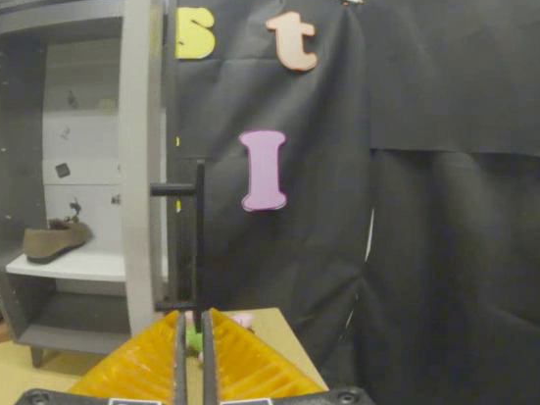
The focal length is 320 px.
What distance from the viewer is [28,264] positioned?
50.1cm

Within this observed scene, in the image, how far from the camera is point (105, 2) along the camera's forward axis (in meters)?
0.399

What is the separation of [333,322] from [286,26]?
4.383ft

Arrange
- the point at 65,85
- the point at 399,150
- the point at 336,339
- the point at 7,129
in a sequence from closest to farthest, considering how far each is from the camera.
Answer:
the point at 7,129 → the point at 65,85 → the point at 399,150 → the point at 336,339

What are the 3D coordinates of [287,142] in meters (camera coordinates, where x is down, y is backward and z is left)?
(-0.232, -1.070, -0.066)

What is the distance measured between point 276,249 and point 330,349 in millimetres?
646

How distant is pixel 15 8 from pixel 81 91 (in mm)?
326

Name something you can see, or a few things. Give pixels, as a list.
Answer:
- slim straight bar handle (198,234)
- shoe cabinet door (142,126)

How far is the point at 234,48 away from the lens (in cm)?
97.4

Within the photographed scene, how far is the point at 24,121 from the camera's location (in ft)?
1.761

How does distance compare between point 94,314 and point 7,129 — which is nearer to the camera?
point 7,129

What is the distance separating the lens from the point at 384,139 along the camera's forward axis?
1.033 meters

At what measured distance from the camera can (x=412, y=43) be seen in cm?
81.4

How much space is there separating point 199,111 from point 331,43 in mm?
576

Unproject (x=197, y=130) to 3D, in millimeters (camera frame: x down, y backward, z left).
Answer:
(-267, -984, 229)

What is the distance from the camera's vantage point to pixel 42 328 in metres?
0.550

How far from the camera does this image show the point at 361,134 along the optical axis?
1090 mm

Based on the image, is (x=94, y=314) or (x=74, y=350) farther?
(x=94, y=314)
